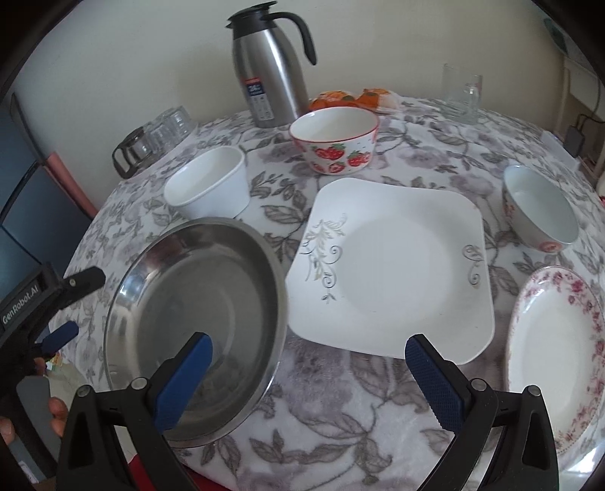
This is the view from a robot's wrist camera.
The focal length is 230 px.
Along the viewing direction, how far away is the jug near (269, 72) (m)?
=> 0.309
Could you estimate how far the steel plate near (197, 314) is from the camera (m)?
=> 0.219
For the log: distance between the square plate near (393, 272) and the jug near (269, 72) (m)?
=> 0.404
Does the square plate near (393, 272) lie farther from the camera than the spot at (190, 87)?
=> no
